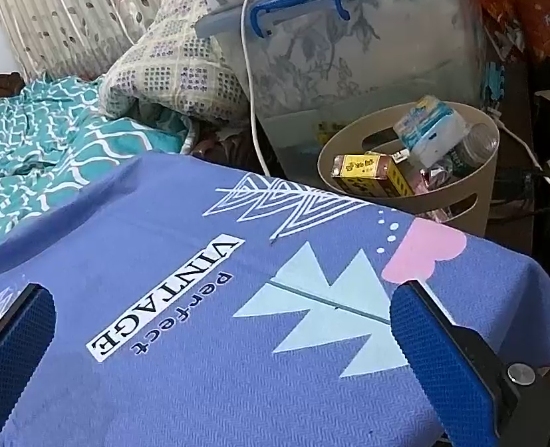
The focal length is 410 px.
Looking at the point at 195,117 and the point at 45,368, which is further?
the point at 195,117

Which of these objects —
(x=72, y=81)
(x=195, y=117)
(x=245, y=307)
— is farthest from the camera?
(x=72, y=81)

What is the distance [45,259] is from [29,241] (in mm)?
74

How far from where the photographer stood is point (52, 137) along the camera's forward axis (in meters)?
1.269

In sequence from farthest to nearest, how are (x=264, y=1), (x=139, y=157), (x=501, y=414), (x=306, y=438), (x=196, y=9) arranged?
(x=196, y=9) → (x=139, y=157) → (x=264, y=1) → (x=306, y=438) → (x=501, y=414)

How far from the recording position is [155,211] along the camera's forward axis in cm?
53.7

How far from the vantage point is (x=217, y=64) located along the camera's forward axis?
2.466ft

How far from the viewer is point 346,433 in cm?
20.2

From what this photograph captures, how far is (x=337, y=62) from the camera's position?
0.591m

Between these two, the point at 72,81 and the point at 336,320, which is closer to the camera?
the point at 336,320

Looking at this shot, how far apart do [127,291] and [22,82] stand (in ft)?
8.229

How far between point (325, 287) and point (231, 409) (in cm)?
11.2

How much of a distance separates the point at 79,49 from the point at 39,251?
1704 mm

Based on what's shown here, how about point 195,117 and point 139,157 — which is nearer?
point 139,157

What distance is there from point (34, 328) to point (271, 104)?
2.186ft

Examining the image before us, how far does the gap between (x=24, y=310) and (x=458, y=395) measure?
4.13 inches

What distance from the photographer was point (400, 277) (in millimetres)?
281

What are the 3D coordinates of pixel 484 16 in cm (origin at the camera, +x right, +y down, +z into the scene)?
(63.7, -57.5, 97.6)

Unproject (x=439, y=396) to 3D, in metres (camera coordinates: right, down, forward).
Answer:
(0.041, 0.043, 0.088)

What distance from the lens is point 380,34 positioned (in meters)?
0.524

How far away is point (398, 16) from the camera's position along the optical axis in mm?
495

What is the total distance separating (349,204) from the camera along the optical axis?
366 mm

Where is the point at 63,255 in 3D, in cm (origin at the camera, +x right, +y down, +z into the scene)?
(-30.0, 5.1, 53.1)
